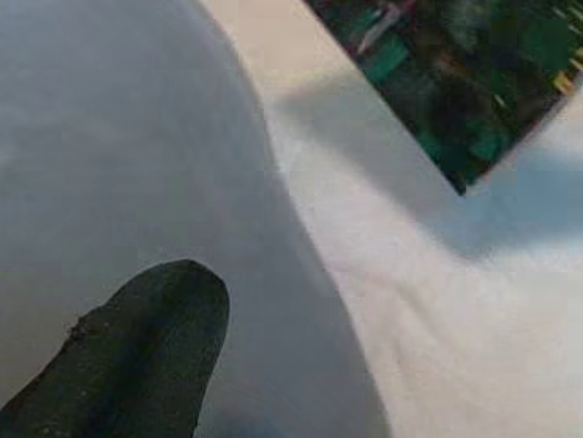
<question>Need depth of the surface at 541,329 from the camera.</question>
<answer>Depth: 28.9 centimeters.</answer>
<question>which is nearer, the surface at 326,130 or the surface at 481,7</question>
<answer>Going with the surface at 481,7.</answer>
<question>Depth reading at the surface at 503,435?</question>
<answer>Close to 26.4 centimeters.</answer>
